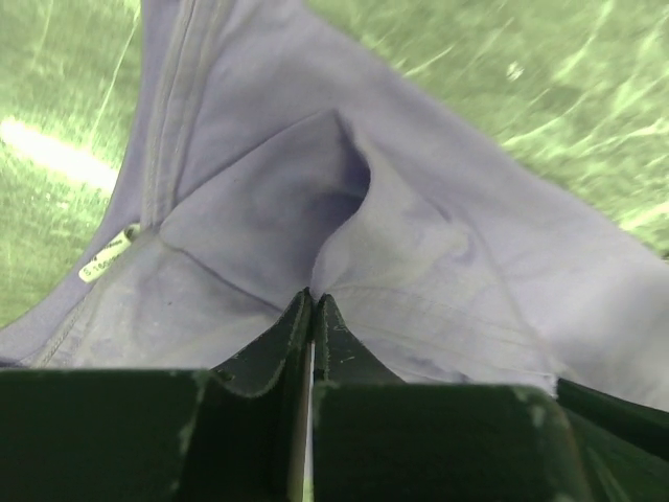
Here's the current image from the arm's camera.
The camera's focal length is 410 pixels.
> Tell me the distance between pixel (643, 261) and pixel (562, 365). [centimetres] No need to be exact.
Roughly 8 cm in a straight line.
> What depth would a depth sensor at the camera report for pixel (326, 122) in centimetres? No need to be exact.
Depth: 17 cm.
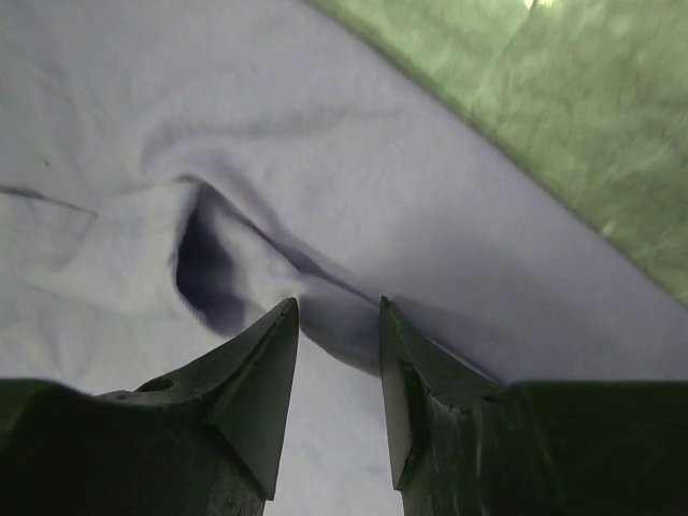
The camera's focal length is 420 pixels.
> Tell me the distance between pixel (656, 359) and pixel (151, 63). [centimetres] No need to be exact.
Roughly 20 cm in a straight line.
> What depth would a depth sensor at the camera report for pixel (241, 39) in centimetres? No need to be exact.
Depth: 14 cm.
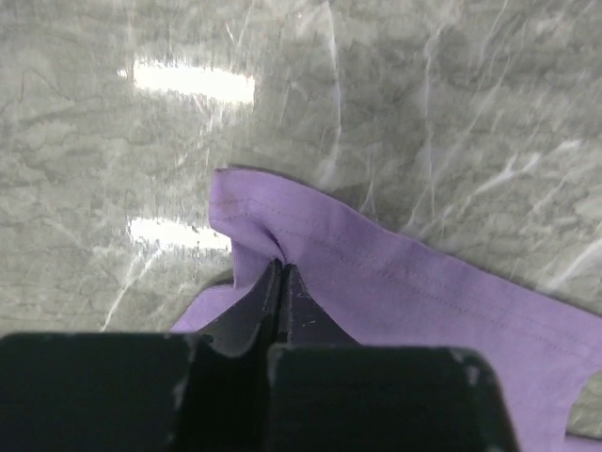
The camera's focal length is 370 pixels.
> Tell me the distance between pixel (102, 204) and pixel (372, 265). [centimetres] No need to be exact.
Roughly 11 cm in a straight line.
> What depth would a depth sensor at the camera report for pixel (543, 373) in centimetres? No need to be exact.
Depth: 17 cm.
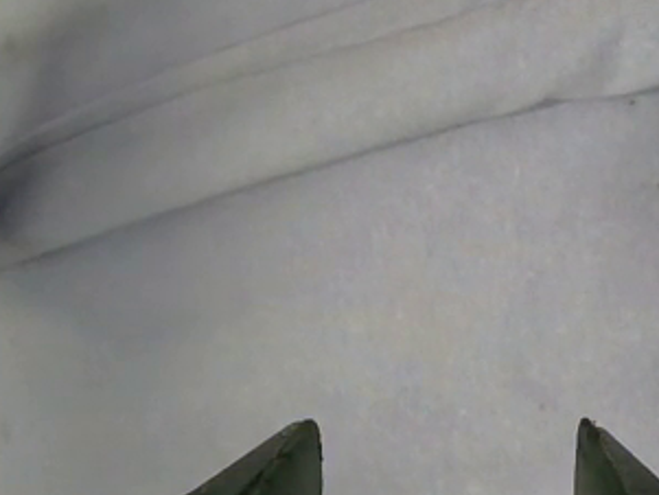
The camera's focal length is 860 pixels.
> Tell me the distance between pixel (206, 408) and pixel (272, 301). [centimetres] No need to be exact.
Roughly 5 cm in a straight line.
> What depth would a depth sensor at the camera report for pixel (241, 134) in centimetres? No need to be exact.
Depth: 27 cm.
